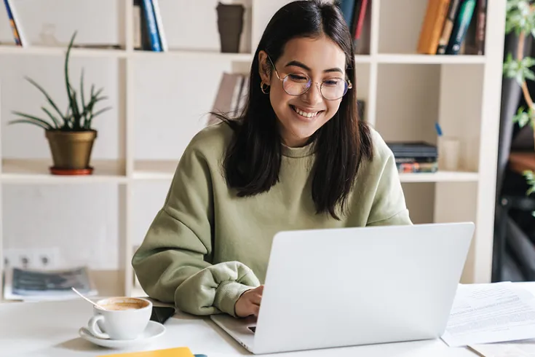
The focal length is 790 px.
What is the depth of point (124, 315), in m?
1.186
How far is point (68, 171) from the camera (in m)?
2.488
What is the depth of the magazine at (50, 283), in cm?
263.5
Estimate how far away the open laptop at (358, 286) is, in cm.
117.1
